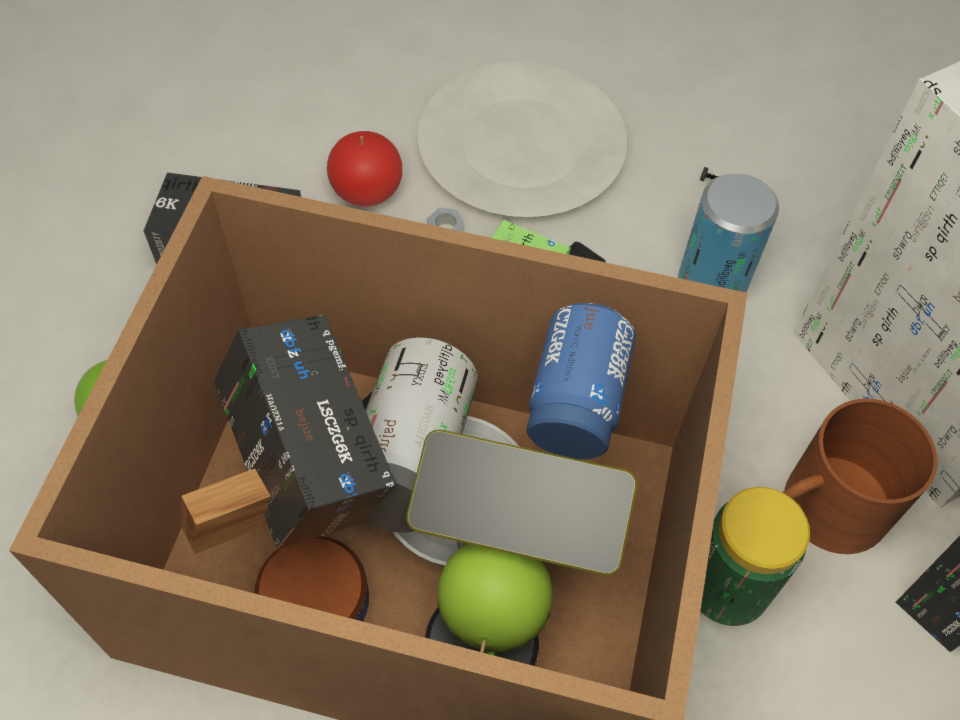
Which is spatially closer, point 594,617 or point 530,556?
point 530,556

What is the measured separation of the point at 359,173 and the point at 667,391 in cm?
36.3

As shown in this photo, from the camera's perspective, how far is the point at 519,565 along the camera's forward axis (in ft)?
2.41

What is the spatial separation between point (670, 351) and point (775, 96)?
0.48 meters

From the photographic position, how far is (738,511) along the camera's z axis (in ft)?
2.47

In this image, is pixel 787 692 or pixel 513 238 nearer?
pixel 787 692

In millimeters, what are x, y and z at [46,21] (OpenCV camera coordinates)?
(-479, -374, 1180)

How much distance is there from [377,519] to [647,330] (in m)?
0.24

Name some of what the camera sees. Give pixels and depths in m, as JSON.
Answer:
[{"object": "block", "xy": [224, 510], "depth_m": 0.693}, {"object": "plate", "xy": [522, 139], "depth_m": 1.098}]

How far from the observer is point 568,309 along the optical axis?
73.8 centimetres

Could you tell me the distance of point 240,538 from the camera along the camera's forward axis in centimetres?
86.4

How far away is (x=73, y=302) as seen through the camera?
985mm

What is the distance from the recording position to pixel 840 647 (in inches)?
32.74

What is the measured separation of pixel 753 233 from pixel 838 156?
0.27 m

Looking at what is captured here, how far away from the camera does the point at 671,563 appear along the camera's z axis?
2.348ft

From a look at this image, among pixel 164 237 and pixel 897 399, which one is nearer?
pixel 897 399

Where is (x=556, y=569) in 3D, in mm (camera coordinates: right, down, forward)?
(61, 168, 857)

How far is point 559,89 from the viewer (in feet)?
3.70
